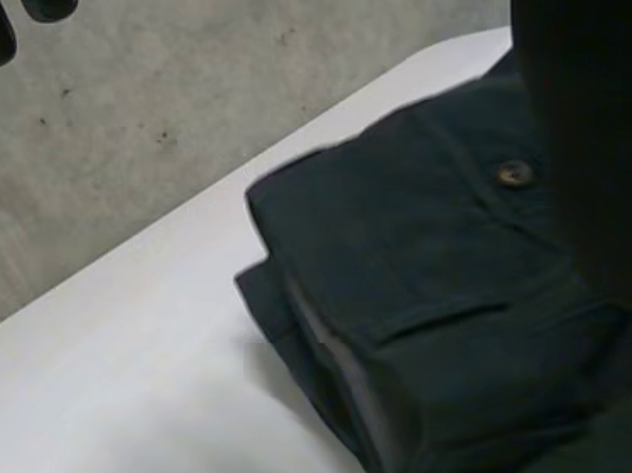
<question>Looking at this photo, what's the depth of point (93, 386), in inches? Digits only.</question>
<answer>16.7</answer>
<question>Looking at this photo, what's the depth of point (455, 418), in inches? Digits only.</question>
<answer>9.1</answer>
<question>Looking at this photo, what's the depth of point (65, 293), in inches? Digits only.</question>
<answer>24.8</answer>
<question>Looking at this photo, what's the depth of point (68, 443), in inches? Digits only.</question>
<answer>14.6</answer>
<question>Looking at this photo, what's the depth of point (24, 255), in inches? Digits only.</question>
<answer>25.2</answer>
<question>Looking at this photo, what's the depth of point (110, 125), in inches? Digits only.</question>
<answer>27.0</answer>
